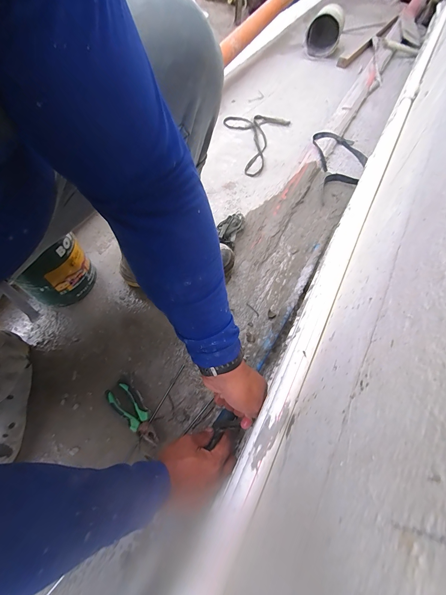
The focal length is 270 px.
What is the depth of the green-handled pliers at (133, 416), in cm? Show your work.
Edge pixels: (111, 388), (158, 444)
Real span across the line of sight ≈ 14.7 cm
Apparent span = sqrt((158 - 111)^2 + (444 - 388)^2) = 73 px
Distance from the camera = focal length * real span / apparent span = 270 * 14.7 / 73 = 54.4 cm
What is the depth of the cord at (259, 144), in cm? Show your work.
Edge pixels: (223, 124), (290, 124)
Real span across the line of sight ≈ 26.2 cm
Apparent span = 290 - 223 = 67 px
Distance from the camera = focal length * real span / apparent span = 270 * 26.2 / 67 = 105.6 cm
